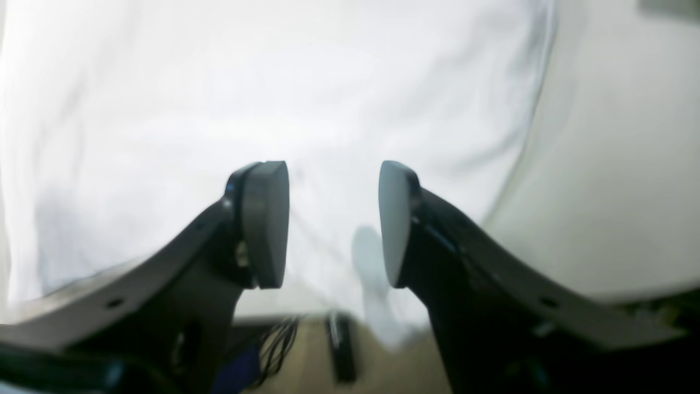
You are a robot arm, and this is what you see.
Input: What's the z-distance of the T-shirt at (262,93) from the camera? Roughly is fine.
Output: Approx. 28 cm.
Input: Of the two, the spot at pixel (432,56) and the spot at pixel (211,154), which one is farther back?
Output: The spot at pixel (211,154).
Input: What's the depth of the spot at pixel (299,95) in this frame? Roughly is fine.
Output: Approx. 27 cm.
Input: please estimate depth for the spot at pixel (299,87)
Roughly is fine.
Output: Approx. 27 cm.
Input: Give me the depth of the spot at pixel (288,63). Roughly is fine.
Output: Approx. 27 cm.
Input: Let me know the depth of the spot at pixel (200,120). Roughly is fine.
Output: Approx. 30 cm.
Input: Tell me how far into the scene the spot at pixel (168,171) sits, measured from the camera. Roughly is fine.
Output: Approx. 31 cm.
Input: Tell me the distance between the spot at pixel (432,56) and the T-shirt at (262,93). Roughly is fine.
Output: Approx. 15 cm.
